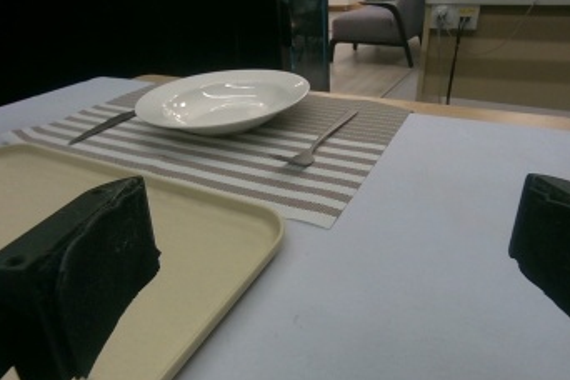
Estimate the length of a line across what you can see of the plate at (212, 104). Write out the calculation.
Physical size ≈ 19.8 cm
Opposite edges: (137, 114), (307, 90)
Size in the image = √((307 − 137)² + (114 − 90)²) = 172 px
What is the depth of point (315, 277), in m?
0.233
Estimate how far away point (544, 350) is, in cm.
17.9
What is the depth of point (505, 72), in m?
1.361
